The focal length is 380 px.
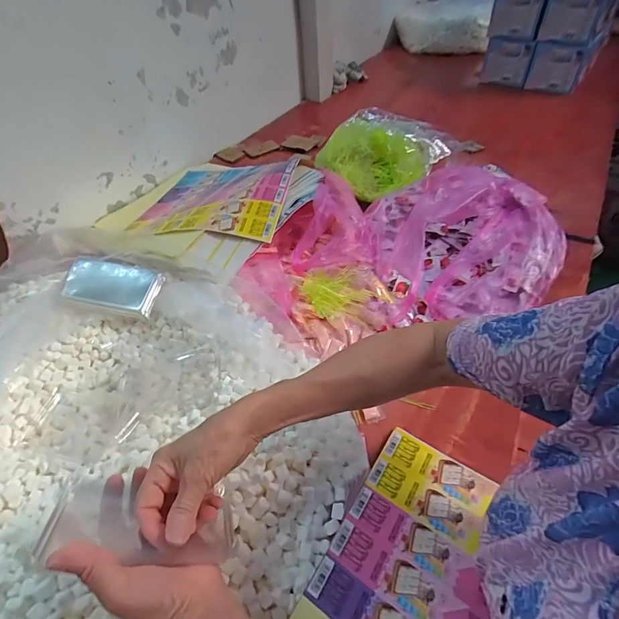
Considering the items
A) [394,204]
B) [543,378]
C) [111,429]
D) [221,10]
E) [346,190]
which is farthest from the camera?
[221,10]

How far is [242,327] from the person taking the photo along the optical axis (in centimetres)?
53.2

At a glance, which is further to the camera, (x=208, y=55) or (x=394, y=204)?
(x=208, y=55)

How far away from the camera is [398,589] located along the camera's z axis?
36.1 centimetres

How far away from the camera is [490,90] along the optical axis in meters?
1.320

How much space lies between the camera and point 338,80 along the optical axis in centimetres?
145.1

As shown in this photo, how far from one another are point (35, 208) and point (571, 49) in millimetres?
1581

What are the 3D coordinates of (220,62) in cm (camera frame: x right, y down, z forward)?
(-23.6, -65.5, 99.6)

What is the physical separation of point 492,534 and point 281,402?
22.4cm

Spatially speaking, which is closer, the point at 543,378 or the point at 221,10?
the point at 543,378

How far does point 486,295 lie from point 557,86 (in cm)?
115.0

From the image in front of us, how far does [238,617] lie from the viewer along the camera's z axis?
26.5 centimetres

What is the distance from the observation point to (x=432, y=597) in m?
0.357

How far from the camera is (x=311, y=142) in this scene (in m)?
1.094

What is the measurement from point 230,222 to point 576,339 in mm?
538

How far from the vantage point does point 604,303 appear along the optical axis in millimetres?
242

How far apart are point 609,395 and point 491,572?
182mm

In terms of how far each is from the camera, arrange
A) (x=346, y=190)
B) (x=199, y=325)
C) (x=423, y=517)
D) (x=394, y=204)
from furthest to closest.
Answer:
(x=346, y=190) > (x=394, y=204) > (x=199, y=325) > (x=423, y=517)

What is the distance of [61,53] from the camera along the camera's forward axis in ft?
2.208

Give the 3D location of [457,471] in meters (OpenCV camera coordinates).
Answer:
(0.171, 0.188, 0.436)

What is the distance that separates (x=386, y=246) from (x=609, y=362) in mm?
451

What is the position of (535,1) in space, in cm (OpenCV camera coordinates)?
(68.3, -93.0, 113.5)

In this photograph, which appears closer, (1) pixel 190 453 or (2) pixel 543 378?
(2) pixel 543 378
